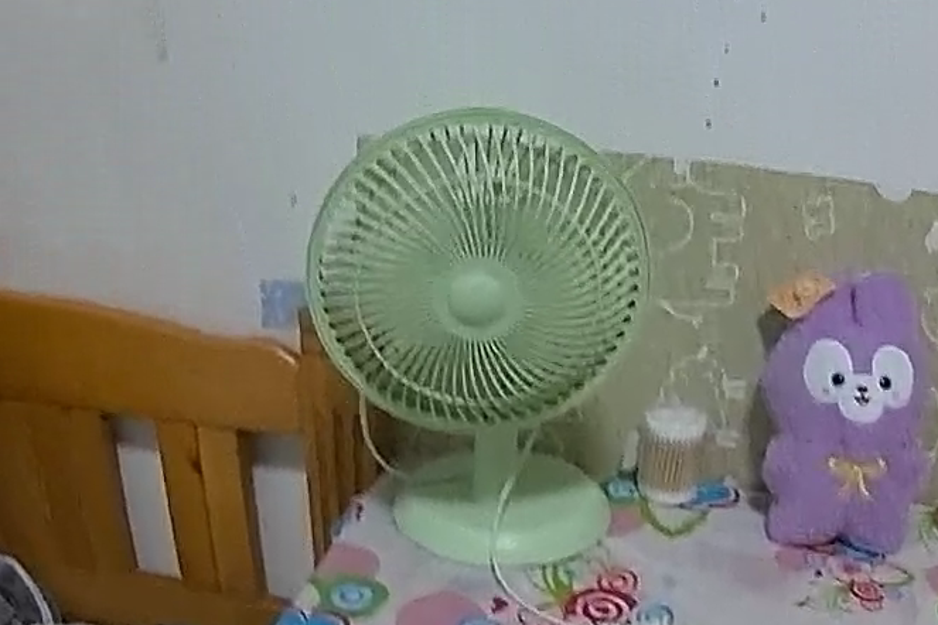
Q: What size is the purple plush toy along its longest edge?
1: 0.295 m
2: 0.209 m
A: 2
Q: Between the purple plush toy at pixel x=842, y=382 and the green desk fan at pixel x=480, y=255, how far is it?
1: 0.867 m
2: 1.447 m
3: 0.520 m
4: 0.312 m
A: 4
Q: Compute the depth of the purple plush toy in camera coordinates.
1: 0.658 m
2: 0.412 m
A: 1
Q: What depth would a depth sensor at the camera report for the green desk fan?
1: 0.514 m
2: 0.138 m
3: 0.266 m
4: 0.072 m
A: 1
